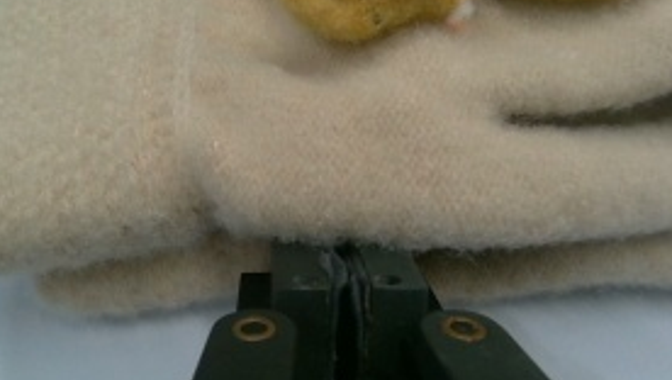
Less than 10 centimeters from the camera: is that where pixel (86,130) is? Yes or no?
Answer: Yes.
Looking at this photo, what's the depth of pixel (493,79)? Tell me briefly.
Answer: Close to 9.2 centimeters.
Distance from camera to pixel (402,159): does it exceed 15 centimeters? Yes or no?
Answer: No.
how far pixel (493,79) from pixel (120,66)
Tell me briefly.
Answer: It's about 6.3 centimeters.
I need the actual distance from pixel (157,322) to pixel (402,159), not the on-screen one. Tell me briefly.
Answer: 5.5 centimeters or so.
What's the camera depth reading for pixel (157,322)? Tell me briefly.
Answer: Its depth is about 9.6 centimeters.
